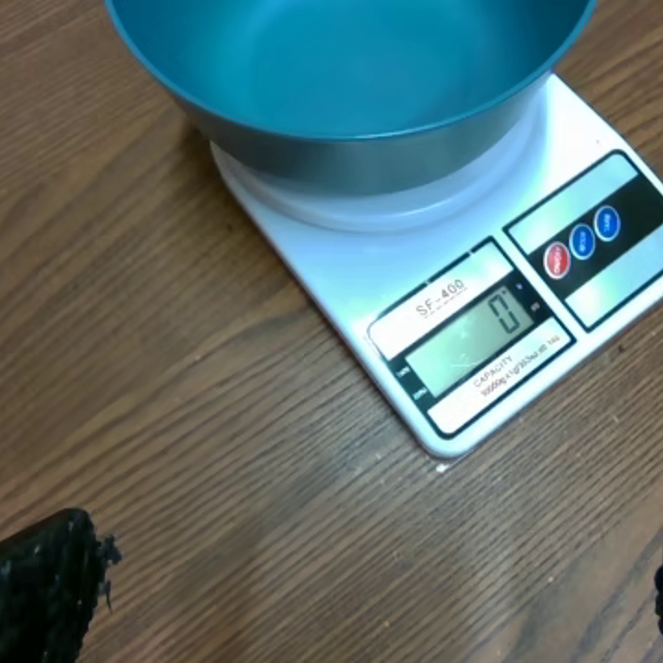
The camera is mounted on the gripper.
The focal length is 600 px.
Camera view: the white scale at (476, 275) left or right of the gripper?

right

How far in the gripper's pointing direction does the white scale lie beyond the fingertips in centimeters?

16 cm

